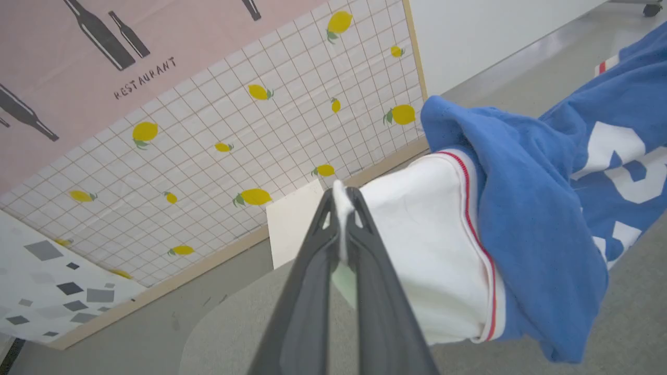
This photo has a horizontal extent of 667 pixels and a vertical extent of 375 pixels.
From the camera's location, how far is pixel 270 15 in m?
0.613

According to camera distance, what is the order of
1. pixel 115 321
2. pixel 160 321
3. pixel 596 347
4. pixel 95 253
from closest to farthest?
pixel 596 347, pixel 95 253, pixel 160 321, pixel 115 321

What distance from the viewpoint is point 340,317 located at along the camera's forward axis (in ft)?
1.077

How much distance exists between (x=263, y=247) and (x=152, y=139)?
53.8 centimetres

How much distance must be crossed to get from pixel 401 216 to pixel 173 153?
0.777 metres

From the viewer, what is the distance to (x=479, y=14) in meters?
0.958

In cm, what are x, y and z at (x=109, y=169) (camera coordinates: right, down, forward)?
(-62.0, -2.2, 69.0)

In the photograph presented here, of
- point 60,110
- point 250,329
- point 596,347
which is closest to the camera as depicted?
point 596,347

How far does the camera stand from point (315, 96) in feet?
2.488

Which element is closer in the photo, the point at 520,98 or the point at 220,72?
the point at 220,72

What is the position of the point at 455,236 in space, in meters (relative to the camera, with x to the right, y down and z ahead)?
(0.064, 0.031, 0.130)

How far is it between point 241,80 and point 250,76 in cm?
2.7

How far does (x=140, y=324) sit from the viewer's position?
973 millimetres

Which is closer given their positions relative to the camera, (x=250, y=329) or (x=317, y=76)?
(x=250, y=329)

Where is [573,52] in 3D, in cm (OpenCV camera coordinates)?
(108.4, -56.0, 107.5)

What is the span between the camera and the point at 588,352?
211mm

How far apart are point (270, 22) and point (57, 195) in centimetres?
76.2

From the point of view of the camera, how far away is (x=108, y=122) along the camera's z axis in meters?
0.627

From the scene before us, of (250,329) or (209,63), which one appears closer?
(250,329)

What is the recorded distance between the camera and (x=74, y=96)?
0.573 m

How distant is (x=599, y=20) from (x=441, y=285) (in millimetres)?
1802

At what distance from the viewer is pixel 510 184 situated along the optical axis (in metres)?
0.129

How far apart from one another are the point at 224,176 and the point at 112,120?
315 millimetres
